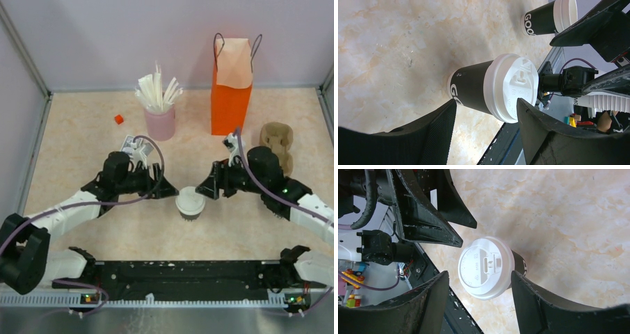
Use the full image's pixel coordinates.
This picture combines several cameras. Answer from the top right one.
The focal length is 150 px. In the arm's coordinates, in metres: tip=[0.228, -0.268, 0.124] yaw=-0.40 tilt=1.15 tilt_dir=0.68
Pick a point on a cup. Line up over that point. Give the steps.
Cup: pixel (476, 88)
Going straight down, the gripper lands at: (432, 98)
Error right in the image: about 0.016 m
Error up in the image: about 0.014 m
Image right, in the arm's axes = (cos(yaw), sin(yaw)) = (cos(-0.40), sin(-0.40)) = (0.921, -0.389)
Image up, in the arm's axes = (-sin(yaw), cos(yaw)) = (0.389, 0.921)
Move = error right * image right + error up * image up = 0.016 * (0.921, -0.389) + 0.014 * (0.389, 0.921) = (0.020, 0.007) m
Goal = tip + move = (0.228, -0.268) + (0.020, 0.007) = (0.248, -0.261) m
Length of the move = sqrt(0.020^2 + 0.007^2) = 0.021 m
Lined up already (within 0.02 m)? 0.021 >= 0.02, so no
